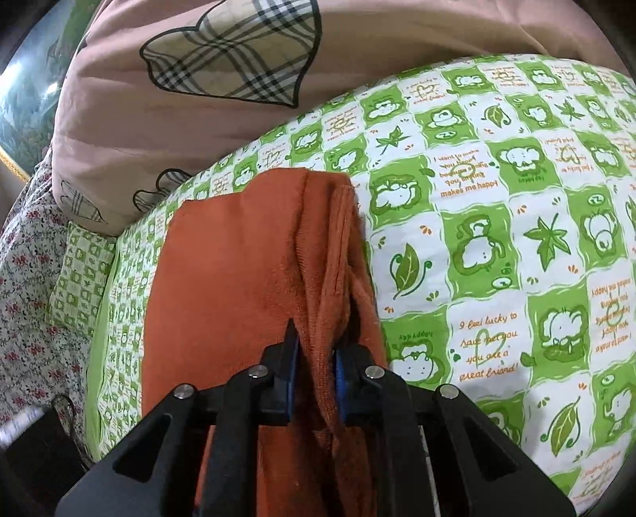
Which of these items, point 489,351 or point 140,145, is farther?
point 140,145

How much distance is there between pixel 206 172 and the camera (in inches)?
11.50

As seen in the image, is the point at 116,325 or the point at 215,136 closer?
the point at 215,136

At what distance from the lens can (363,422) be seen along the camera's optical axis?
0.212ft

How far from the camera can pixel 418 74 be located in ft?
0.515

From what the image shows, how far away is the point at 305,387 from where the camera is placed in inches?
3.68

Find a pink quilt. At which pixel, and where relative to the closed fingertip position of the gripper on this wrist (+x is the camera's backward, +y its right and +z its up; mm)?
[191,119], offset (-112, -157, 216)

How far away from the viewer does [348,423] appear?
0.214 ft

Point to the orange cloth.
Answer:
(247, 259)

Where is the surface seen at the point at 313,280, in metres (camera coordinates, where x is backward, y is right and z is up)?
(-0.108, -0.001, -0.008)

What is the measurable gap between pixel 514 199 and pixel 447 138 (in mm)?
60

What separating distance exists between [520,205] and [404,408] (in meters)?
0.113

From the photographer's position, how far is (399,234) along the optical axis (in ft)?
0.417

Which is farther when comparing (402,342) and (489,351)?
(402,342)

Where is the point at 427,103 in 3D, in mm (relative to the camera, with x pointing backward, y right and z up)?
(-144, 87, 122)

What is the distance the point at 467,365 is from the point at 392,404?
0.057 meters

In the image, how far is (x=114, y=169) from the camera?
28.7cm

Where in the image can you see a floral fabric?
(28,278)

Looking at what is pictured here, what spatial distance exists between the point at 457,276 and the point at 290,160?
0.177m

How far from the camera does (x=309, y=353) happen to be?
98 millimetres
